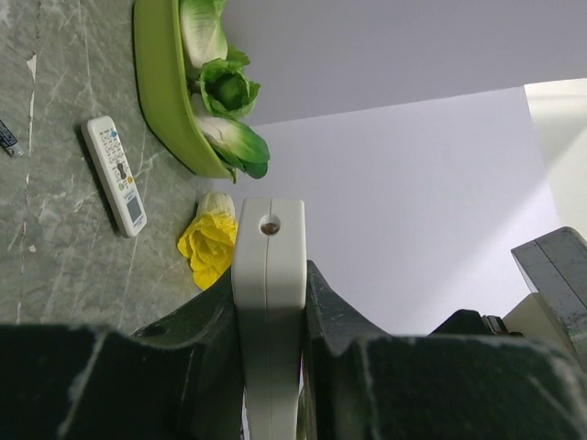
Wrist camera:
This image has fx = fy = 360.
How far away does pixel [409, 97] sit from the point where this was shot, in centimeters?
Roughly 97.4 cm

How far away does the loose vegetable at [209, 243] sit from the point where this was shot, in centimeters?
Roughly 64.8 cm

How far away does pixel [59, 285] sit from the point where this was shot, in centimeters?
Roughly 30.1 cm

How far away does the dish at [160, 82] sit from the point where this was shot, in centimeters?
Roughly 50.7 cm

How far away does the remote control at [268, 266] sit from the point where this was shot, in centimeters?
Roughly 9.7 cm

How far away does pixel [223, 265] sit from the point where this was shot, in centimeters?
Roughly 67.8 cm

